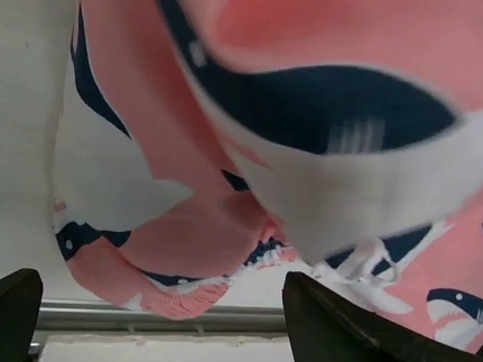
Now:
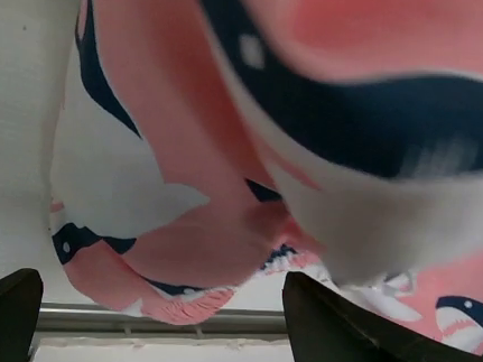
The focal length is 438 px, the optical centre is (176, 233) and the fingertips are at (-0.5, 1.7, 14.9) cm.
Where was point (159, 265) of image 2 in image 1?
[154, 257]
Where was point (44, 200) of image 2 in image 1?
[48, 200]
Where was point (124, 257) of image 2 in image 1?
[122, 250]
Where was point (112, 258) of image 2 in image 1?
[111, 253]
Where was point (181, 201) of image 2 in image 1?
[169, 195]
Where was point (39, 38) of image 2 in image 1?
[41, 55]
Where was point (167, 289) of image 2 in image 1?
[162, 280]
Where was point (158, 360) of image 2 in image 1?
[161, 357]
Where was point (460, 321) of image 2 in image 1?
[451, 313]
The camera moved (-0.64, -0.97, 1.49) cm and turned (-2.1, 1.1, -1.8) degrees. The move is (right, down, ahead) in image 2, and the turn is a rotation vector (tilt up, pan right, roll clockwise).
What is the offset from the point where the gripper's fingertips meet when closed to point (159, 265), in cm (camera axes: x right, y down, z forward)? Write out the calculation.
Same point in image 1: (154, 257)
Lens distortion: small
Corrected for the turn = (154, 257) rotated by (2.1, -1.1, 1.8) degrees = (145, 240)
Disparity in y = 240 - 265 = -25 px
Pixels from centre = 240 - 233 = 7 px
Depth = (focal length * move down - pixels from centre * move ahead) / disparity = (438 * (-0.97) - 7 * 1.49) / (-25) = (-424.86 - 10.43) / (-25) = -435.29 / (-25) = 17.4 cm
Right of the camera = (x - centre x) * depth / focal length = (159 - 176) * 17.4 / 438 = -0.7 cm
Down from the camera = (y - centre y) * depth / focal length = (265 - 233) * 17.4 / 438 = 1.3 cm
From the fingertips = (right, down, depth) - fingertips = (-0.7, 1.3, 17.4) - (-0.5, 1.7, 14.9) = (-0.2, -0.4, 2.5) cm
Is that point where the fingertips would close? no
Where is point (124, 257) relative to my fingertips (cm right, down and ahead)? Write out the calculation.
Same point in image 1: (122, 250)
Lens distortion: small
Corrected for the turn = (122, 250) rotated by (2.1, -1.1, 1.8) degrees = (113, 232)
Disparity in y = 232 - 257 = -25 px
Pixels from centre = 232 - 233 = -1 px
Depth = (focal length * move down - pixels from centre * move ahead) / disparity = (438 * (-0.97) - (-1) * 1.49) / (-25) = (-424.86 - (-1.49)) / (-25) = -423.37 / (-25) = 16.9 cm
Right of the camera = (x - centre x) * depth / focal length = (124 - 176) * 16.9 / 438 = -2.0 cm
Down from the camera = (y - centre y) * depth / focal length = (257 - 233) * 16.9 / 438 = 0.9 cm
From the fingertips = (right, down, depth) - fingertips = (-2.0, 0.9, 16.9) - (-0.5, 1.7, 14.9) = (-1.5, -0.8, 2.0) cm
Is that point where the fingertips would close? no
